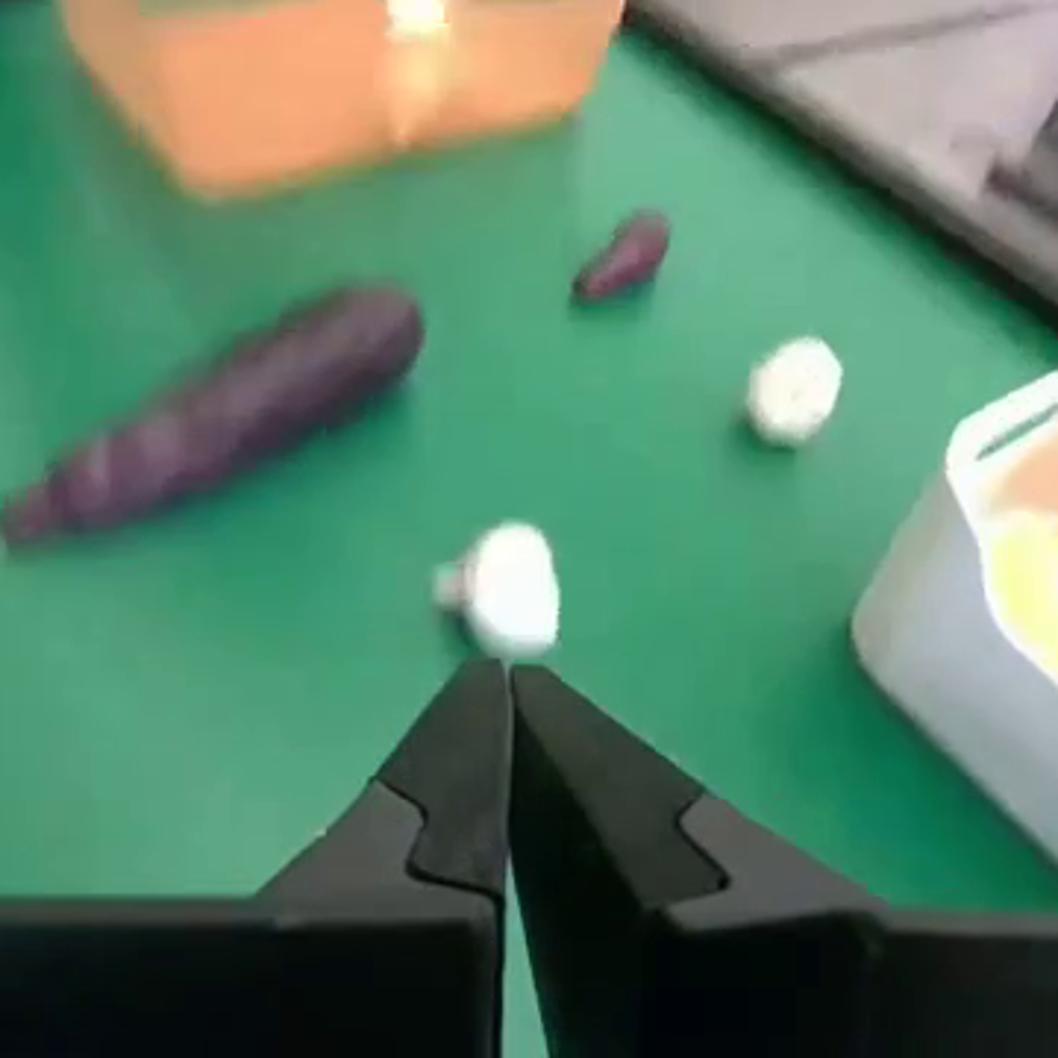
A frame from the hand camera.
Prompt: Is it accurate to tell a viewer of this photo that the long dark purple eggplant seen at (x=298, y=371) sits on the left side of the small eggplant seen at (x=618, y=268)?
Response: Yes

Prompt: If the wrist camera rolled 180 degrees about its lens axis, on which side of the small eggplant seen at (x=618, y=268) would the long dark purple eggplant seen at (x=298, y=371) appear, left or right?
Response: Right

